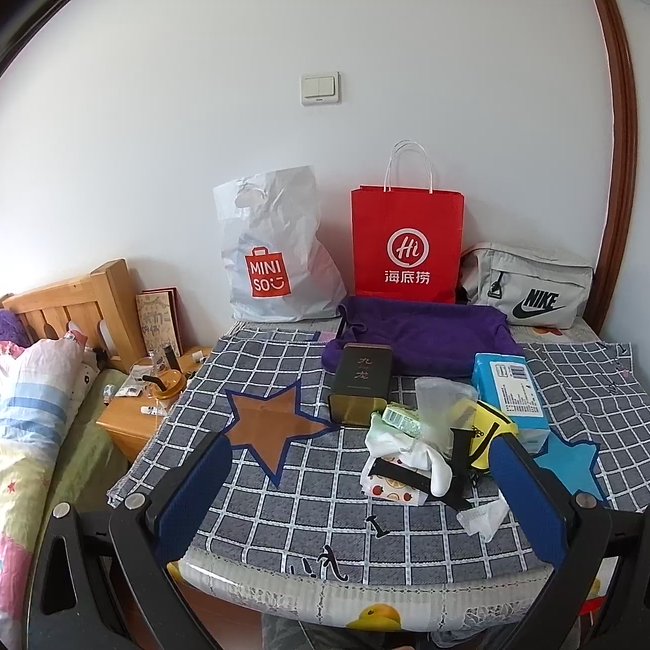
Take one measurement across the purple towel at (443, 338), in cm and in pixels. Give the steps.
Actual size ~ 34.4 cm
Opposite edges: (338, 333), (517, 343)
Size in the image = sqrt((517 - 338)**2 + (343 - 333)**2) = 179 px
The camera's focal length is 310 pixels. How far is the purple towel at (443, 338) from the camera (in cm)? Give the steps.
Distance from the camera = focal length * actual size / size in the image = 310 * 34.4 / 179 = 59.6 cm
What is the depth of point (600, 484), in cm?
30.1
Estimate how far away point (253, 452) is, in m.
0.379
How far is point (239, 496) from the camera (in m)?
0.323
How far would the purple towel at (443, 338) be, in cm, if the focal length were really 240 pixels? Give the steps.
Distance from the camera = focal length * actual size / size in the image = 240 * 34.4 / 179 = 46.1 cm
